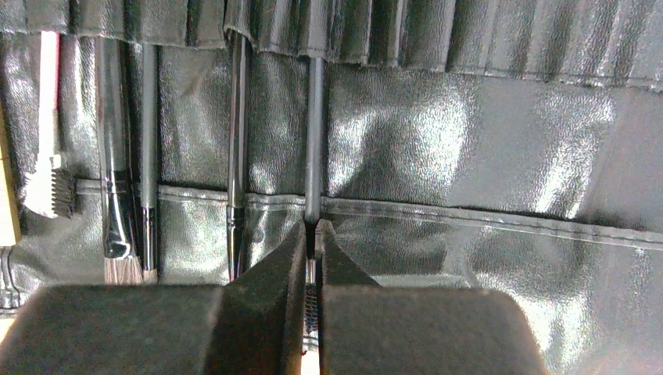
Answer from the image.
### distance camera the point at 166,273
16 centimeters or so.

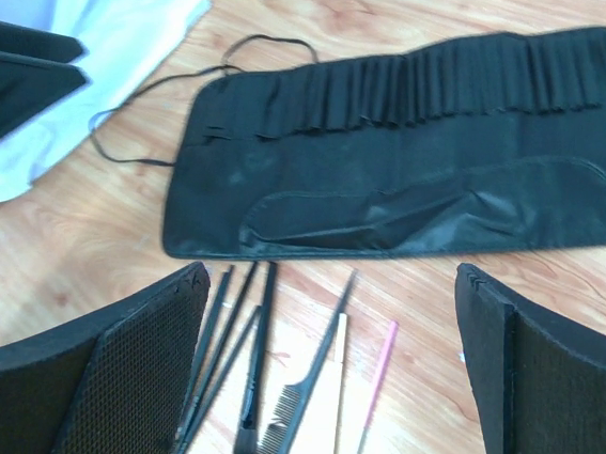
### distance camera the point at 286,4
56 centimeters or so.

